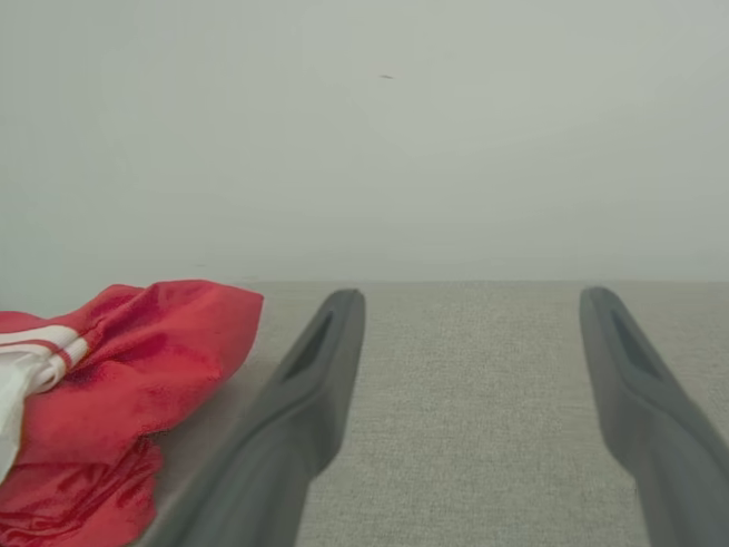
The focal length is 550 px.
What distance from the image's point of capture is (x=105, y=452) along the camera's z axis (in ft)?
0.89

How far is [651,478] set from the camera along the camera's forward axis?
0.07m

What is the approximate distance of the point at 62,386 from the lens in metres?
0.29

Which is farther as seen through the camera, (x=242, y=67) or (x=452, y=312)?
(x=242, y=67)

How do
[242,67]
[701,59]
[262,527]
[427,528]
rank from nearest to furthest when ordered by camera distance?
[262,527], [427,528], [701,59], [242,67]

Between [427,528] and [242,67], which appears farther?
[242,67]

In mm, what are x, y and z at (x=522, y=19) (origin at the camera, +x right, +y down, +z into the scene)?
(161, -266, 540)

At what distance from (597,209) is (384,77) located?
286 mm

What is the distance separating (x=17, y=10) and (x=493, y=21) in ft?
1.75

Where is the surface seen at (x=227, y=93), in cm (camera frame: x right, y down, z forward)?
(-15.1, -20.5, 66.1)

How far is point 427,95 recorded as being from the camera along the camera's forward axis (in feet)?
1.97

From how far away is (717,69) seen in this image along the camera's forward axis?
50.4 centimetres

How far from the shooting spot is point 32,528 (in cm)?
27.6

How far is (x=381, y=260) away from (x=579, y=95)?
31.2 centimetres

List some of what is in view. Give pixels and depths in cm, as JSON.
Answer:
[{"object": "garment", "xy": [39, 418], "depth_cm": 26.8}]

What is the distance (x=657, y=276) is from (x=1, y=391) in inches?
24.44

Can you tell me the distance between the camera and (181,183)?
0.73 metres

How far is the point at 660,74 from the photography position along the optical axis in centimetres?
52.2
